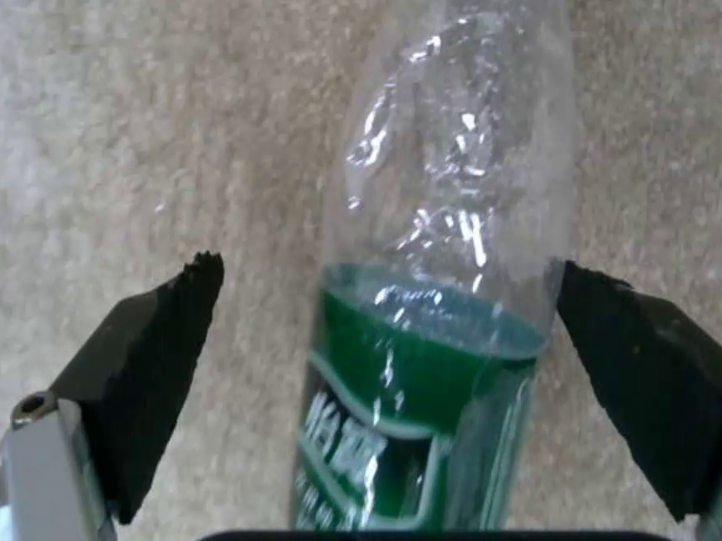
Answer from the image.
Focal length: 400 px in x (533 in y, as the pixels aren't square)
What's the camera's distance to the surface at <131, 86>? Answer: 151 millimetres
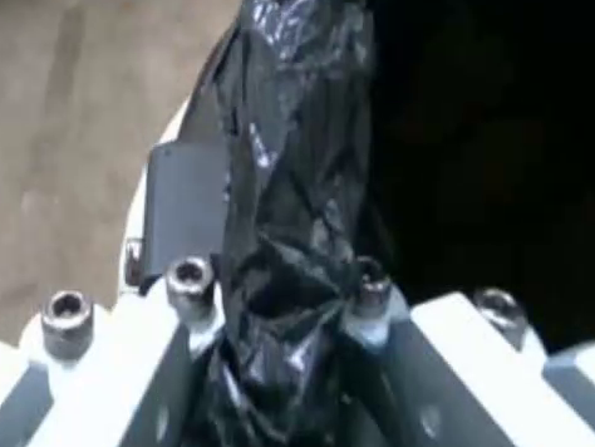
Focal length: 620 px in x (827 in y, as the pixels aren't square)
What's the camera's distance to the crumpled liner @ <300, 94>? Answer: 100 millimetres
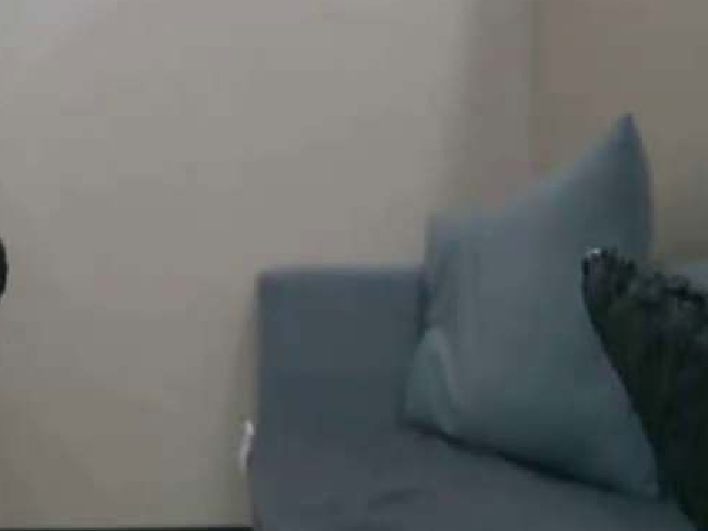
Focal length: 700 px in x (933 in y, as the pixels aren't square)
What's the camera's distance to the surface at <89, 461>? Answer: 1749 millimetres
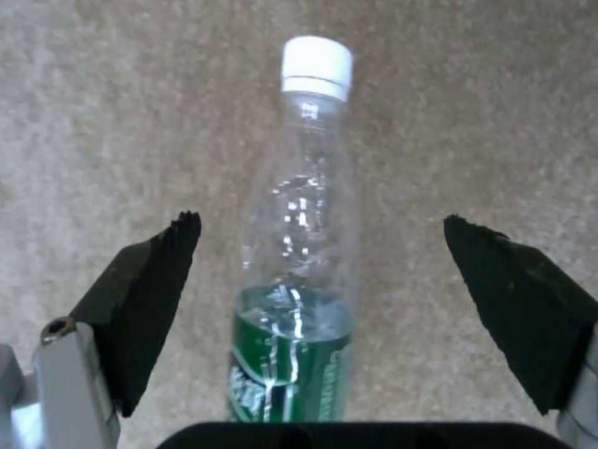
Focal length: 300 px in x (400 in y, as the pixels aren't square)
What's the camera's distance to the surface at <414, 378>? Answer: 192 millimetres
